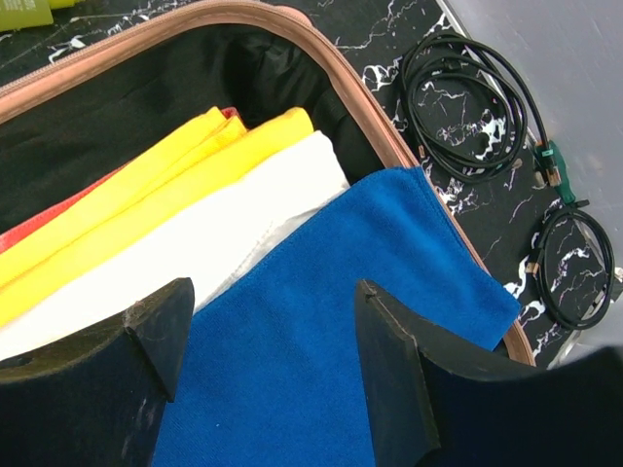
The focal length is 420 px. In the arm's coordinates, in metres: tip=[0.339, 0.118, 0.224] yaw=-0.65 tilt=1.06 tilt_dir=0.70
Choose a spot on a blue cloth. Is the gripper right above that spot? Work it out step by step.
Blue cloth: at (267, 409)
Going straight down, the gripper lands at: (215, 293)
Offset right in the image ≈ 0.032 m
Offset up in the image ≈ -0.067 m
Image right, in the arm's axes = (cos(yaw), sin(yaw)) = (cos(-0.65), sin(-0.65)) = (0.796, -0.605)
Image up, in the arm's axes = (-sin(yaw), cos(yaw)) = (0.605, 0.796)
Move = offset right * image right + offset up * image up = 0.032 * (0.796, -0.605) + (-0.067) * (0.605, 0.796) = (-0.015, -0.073) m
New position = tip + move = (0.339, 0.118) + (-0.015, -0.073) = (0.324, 0.045) m
Length of the move = sqrt((-0.015)^2 + (-0.073)^2) = 0.075 m
Lined up (within 0.02 m)? 0.075 >= 0.02, so no
